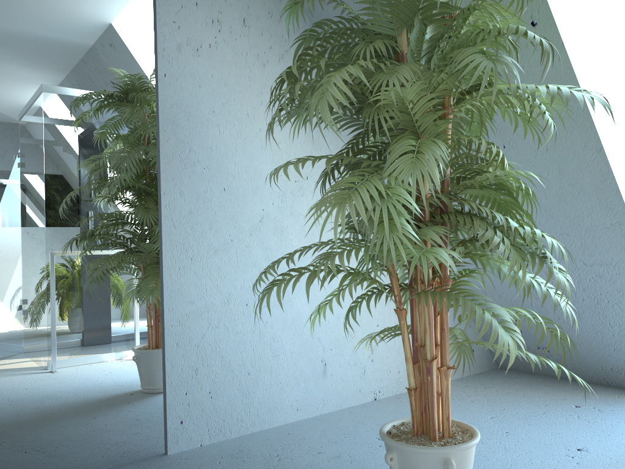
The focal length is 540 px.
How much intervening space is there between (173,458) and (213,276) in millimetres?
736

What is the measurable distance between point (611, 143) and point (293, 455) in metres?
1.78

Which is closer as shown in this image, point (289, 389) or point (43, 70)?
point (43, 70)

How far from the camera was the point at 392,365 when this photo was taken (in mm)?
2939

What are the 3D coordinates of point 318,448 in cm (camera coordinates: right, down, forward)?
(3, 86, 218)

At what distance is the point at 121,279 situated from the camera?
2.10 meters

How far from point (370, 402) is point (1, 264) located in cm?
183

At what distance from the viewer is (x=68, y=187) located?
2002mm

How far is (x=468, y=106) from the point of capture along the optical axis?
1.56 m

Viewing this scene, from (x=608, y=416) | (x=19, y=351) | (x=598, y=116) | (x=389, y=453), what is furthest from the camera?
(x=608, y=416)

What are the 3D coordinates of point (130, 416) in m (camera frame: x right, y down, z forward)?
(-0.71, 0.70, 2.10)

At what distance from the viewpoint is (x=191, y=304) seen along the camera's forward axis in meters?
2.25

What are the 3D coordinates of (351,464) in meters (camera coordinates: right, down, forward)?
(0.15, 0.85, 2.00)

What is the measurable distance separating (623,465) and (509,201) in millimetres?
1097

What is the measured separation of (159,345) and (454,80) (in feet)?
4.92

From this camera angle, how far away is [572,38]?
2030 mm

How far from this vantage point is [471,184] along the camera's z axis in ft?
5.33

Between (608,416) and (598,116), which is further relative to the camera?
(608,416)

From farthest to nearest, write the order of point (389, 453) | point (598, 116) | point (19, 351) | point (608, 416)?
point (608, 416) → point (598, 116) → point (19, 351) → point (389, 453)

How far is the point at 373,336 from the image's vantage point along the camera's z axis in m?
1.72

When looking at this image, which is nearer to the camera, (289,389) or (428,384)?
(428,384)

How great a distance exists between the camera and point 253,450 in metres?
2.18

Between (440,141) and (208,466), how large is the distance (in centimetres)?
147
